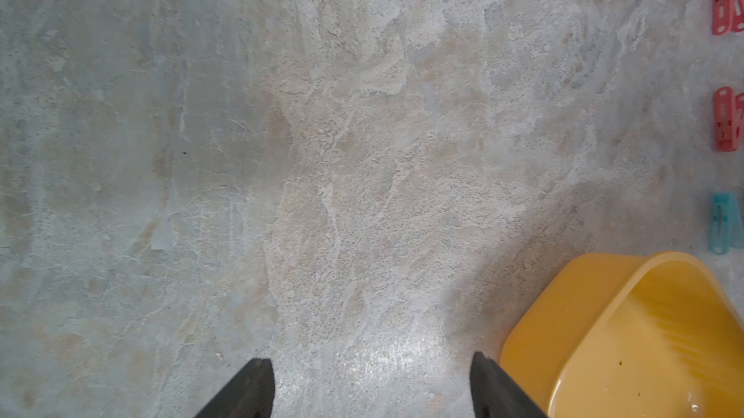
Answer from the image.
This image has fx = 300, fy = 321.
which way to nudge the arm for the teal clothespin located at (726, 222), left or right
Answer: Right for the teal clothespin located at (726, 222).
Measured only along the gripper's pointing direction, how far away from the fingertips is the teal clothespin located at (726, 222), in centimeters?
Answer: Around 18.1 centimeters to go.
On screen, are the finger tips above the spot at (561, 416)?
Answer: Yes.
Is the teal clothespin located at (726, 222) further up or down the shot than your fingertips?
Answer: The teal clothespin located at (726, 222) is further up in the shot.
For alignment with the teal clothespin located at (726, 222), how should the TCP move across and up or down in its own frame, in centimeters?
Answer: You'd move 33.4 centimeters to the right and 5.9 centimeters down.
